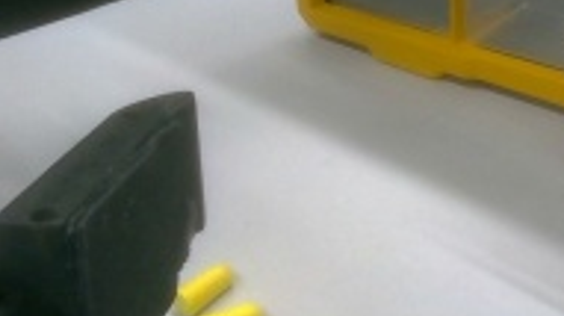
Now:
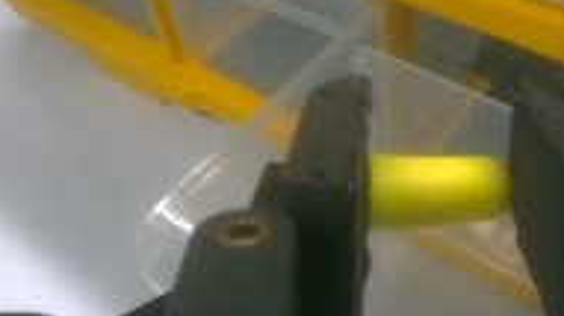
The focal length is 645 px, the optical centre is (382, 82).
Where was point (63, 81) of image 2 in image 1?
[351, 66]
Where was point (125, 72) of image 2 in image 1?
[407, 55]
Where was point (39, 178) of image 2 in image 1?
[353, 117]
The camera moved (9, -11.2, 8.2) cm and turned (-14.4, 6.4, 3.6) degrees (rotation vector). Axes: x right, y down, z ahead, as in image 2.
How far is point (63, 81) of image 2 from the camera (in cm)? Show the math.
Match in image 1: (351, 66)
Lens distortion: small
Corrected for the turn = (351, 66) rotated by (14.4, -6.4, -3.6) degrees = (269, -98)
Disparity in x = 269 - 63 = 206 px
Pixels from centre = 269 - 382 = -113 px
Depth = (focal length × move right - pixels from centre × move ahead) / disparity = (645 × 9 - (-113) × 8.2) / 206 = (5805 - (-926.6)) / 206 = 6731.6 / 206 = 32.7 cm
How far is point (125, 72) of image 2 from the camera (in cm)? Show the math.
Match in image 1: (407, 55)
Lens distortion: small
Corrected for the turn = (407, 55) rotated by (14.4, -6.4, -3.6) degrees = (327, -112)
Disparity in x = 327 - 125 = 202 px
Pixels from centre = 327 - 382 = -55 px
Depth = (focal length × move right - pixels from centre × move ahead) / disparity = (645 × 9 - (-55) × 8.2) / 202 = (5805 - (-451)) / 202 = 6256 / 202 = 31.0 cm
